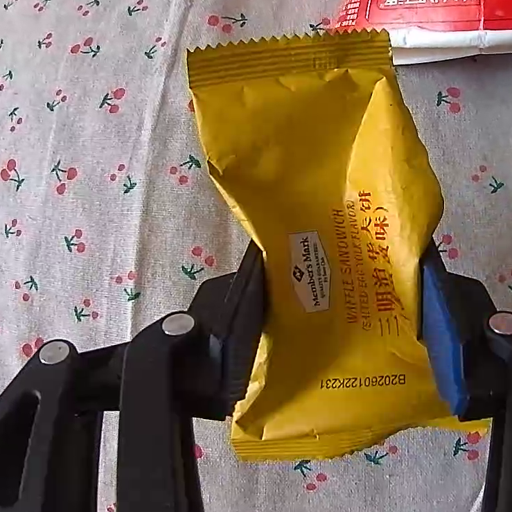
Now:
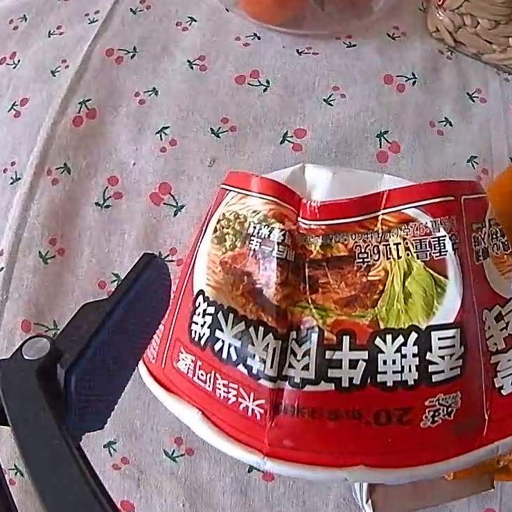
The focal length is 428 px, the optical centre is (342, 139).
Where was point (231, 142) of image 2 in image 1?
out of view
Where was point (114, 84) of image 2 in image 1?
out of view
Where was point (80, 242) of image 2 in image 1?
out of view
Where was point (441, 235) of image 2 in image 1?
out of view
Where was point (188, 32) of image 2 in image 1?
out of view
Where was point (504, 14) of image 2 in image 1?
out of view
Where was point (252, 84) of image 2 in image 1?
out of view
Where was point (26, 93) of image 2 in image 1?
out of view
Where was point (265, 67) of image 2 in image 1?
out of view
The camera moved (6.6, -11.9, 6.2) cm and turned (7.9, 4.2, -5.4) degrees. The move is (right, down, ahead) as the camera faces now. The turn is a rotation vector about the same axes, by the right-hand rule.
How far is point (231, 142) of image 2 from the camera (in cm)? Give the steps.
Same point in image 1: out of view, so can't triangulate
Depth by eye ~ 20.2 cm
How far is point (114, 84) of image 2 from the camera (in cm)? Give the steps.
Same point in image 1: out of view, so can't triangulate
Depth by eye ~ 20.5 cm
